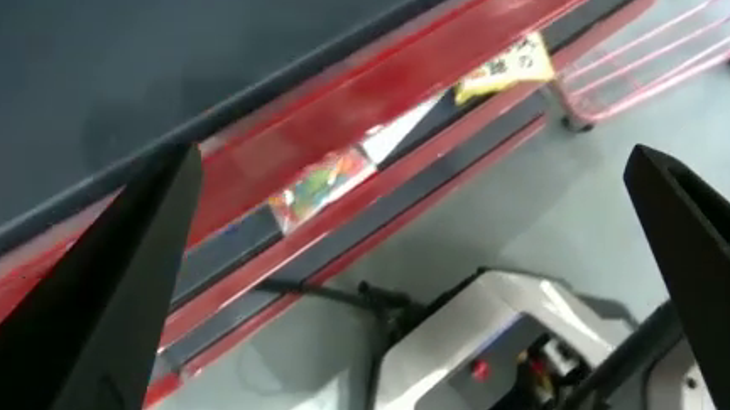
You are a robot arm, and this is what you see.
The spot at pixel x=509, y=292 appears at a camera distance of 0.971 m.
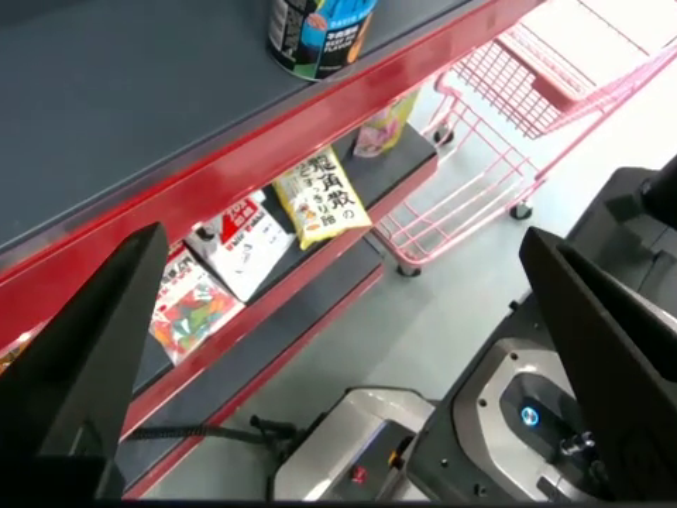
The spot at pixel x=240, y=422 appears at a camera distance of 1.094 m.
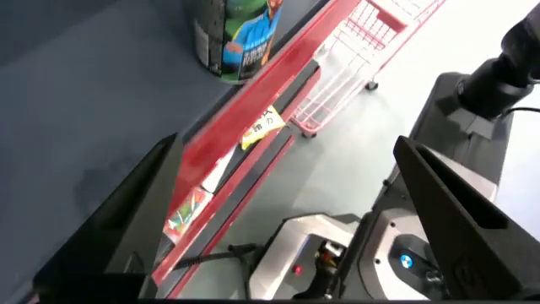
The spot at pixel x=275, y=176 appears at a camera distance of 1.260 m.
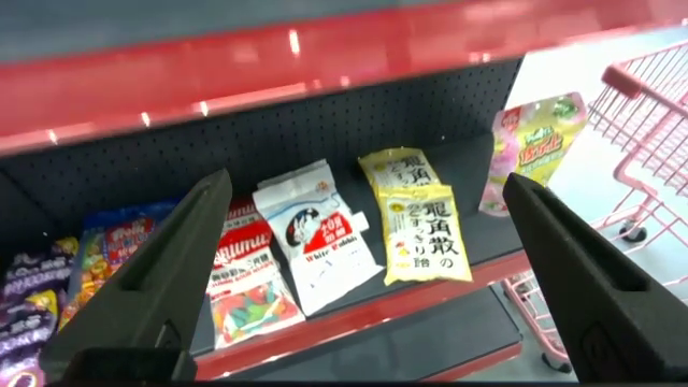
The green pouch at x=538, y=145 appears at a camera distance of 0.536 m.
